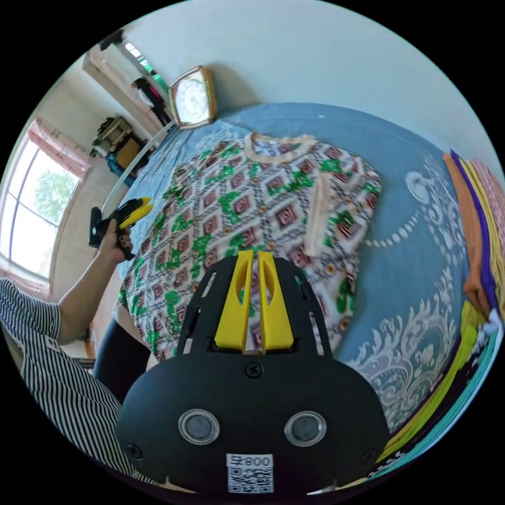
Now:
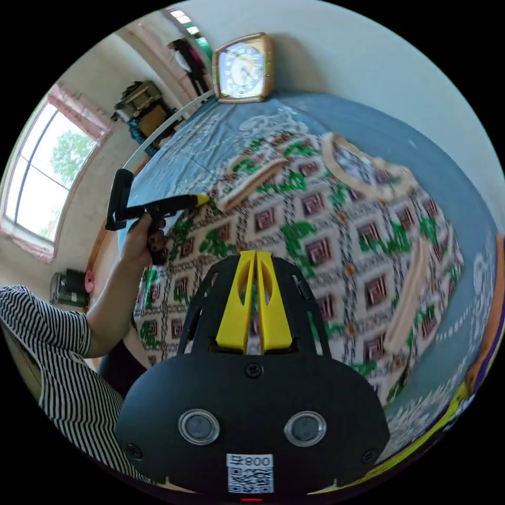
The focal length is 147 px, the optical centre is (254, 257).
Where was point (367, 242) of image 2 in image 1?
[274, 189]
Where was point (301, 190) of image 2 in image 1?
[230, 175]
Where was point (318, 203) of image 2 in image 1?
[241, 179]
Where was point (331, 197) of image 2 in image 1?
[248, 172]
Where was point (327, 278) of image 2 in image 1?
[247, 218]
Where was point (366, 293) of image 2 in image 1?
[277, 219]
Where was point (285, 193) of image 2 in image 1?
[221, 180]
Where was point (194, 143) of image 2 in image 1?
[164, 166]
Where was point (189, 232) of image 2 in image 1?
[164, 223]
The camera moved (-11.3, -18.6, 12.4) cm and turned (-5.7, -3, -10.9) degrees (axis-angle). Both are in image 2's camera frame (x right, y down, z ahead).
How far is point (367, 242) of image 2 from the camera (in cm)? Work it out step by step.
Match in image 1: (274, 189)
Lens distortion: too large to triangulate
Depth by eye ≈ 24.7 cm
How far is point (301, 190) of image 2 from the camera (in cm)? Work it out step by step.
Match in image 1: (230, 175)
Lens distortion: too large to triangulate
Depth by eye ≈ 32.4 cm
